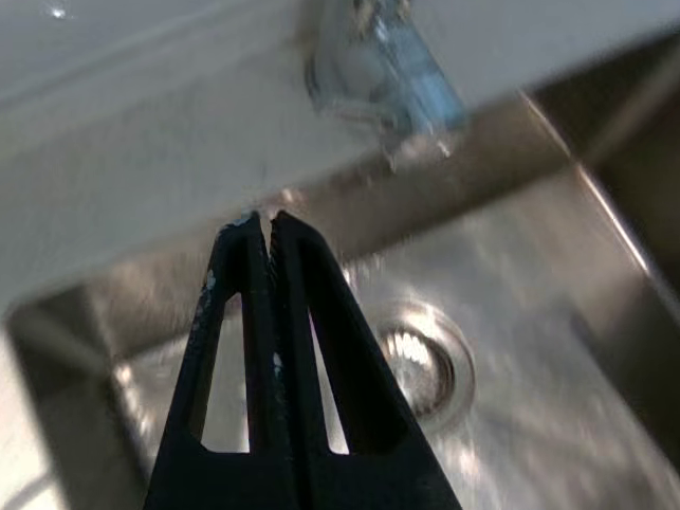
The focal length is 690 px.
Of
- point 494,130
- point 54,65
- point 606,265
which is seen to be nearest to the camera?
point 54,65

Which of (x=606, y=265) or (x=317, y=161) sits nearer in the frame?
(x=317, y=161)

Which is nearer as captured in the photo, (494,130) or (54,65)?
(54,65)

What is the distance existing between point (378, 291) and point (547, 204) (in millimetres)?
180

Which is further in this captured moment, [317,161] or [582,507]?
[582,507]

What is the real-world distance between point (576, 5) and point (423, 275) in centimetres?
26.0

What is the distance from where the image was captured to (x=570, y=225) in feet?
2.261

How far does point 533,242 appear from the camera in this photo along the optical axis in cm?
68.2

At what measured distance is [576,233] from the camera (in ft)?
2.257

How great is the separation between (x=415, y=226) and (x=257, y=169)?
226 mm

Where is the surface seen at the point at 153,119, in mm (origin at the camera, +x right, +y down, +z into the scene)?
(-122, -89, 438)

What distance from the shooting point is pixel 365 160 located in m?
0.461

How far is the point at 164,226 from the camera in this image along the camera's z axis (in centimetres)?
42.2

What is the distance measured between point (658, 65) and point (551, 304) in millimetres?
218

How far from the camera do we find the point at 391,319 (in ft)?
2.131

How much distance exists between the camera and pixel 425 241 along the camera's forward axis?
0.665 m

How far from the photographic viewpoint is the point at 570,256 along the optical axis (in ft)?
2.237

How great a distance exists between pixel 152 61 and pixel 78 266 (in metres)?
0.133

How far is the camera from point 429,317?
653 millimetres

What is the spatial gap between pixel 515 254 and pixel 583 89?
0.622ft

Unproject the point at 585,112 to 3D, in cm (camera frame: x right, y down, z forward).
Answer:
(18.4, -11.0, 58.0)

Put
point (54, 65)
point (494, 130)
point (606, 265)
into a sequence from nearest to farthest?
point (54, 65) < point (494, 130) < point (606, 265)

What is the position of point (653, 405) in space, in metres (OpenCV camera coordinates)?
(0.261, 0.130, 0.645)
